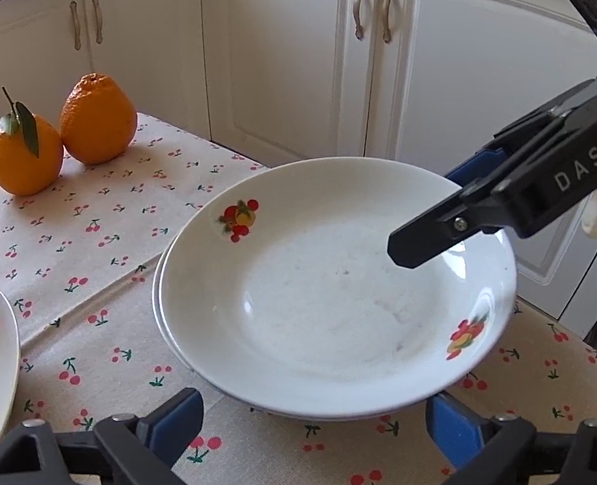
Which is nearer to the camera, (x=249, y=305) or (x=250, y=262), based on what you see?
(x=249, y=305)

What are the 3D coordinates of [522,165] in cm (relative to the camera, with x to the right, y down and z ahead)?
(7.4, -2.8, 12.2)

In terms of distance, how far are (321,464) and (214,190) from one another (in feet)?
0.79

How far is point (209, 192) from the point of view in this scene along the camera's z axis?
1.111 feet

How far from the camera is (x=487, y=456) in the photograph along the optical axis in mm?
70

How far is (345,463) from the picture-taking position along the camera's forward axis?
159mm

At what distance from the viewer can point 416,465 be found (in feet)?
0.52

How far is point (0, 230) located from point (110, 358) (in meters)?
0.21

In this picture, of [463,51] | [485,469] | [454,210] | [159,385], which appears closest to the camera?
[485,469]

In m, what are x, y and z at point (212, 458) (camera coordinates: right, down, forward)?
(-0.039, 0.094, 0.161)

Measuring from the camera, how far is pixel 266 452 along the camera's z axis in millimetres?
164

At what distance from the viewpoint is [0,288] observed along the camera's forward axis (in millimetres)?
242

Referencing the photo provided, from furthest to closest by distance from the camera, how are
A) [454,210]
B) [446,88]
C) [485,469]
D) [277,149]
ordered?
[277,149], [446,88], [454,210], [485,469]

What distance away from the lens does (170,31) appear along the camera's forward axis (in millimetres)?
1085

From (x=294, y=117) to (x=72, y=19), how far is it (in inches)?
26.67

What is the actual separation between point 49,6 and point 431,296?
1118 mm

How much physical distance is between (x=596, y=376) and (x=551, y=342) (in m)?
0.04

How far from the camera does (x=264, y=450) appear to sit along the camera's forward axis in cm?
16.4

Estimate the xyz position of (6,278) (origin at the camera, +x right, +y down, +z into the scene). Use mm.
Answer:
(-219, 19, 251)

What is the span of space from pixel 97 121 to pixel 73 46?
79.4cm

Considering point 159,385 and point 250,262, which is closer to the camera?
point 159,385

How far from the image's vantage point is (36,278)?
0.817ft

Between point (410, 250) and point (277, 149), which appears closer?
point (410, 250)
